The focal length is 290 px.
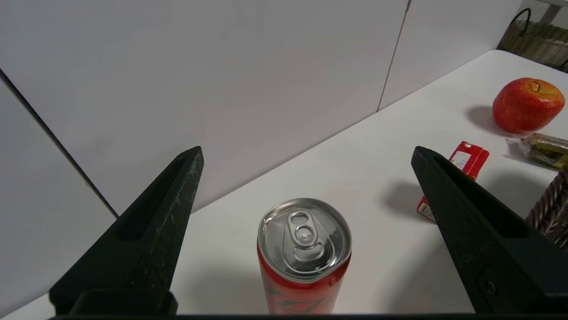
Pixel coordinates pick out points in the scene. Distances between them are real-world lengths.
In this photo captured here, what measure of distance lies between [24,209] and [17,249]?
0.045m

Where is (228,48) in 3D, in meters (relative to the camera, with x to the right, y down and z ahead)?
(-0.048, -0.100, 0.260)

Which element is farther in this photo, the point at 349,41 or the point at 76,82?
the point at 349,41

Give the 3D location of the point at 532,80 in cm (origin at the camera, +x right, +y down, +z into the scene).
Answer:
(36.7, -11.3, 41.3)

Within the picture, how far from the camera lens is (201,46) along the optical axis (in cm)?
24.4

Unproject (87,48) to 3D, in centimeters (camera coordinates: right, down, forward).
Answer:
(-13.5, -7.6, 19.7)

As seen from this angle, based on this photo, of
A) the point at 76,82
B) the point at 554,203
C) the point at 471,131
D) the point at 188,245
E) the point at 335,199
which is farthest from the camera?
the point at 471,131

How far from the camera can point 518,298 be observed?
0.067m

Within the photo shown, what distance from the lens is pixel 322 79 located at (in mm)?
362

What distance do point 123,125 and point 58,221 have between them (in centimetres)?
11.1

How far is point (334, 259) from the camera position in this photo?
6.37 inches

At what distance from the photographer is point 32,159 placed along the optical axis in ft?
0.713

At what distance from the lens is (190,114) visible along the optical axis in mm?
279

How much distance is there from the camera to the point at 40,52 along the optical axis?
0.183 m

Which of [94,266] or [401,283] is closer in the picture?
[94,266]

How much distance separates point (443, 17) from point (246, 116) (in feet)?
1.172

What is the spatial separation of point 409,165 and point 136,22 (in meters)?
0.369

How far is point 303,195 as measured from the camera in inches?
14.80

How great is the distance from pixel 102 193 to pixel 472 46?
67.7cm

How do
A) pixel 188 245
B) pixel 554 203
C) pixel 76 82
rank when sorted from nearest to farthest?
pixel 76 82
pixel 554 203
pixel 188 245

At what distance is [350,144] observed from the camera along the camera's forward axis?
442 mm

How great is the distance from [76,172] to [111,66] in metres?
0.101
